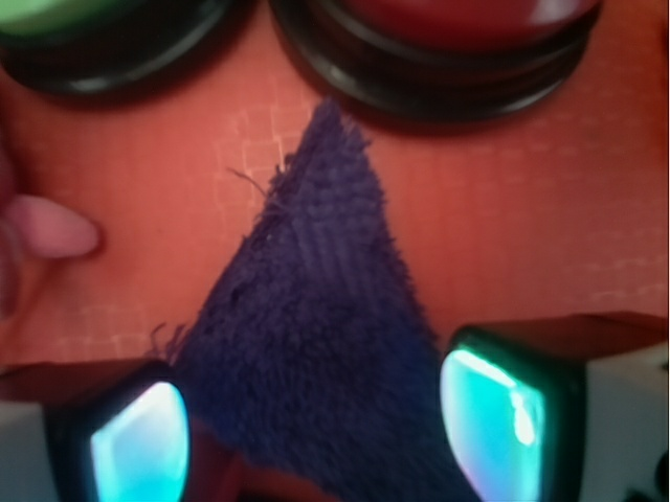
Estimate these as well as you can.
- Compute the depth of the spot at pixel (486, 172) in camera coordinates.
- Looks like 90 millimetres.
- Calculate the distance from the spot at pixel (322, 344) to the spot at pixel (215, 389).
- It comes to 27 millimetres.
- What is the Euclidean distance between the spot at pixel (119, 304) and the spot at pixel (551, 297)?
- Looks like 115 millimetres.
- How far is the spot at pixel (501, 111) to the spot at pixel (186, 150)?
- That's roughly 80 millimetres.
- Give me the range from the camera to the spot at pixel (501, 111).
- The depth is 80 millimetres.
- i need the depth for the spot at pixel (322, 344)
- I'd estimate 77 millimetres.
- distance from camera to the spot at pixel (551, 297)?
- About 88 millimetres.
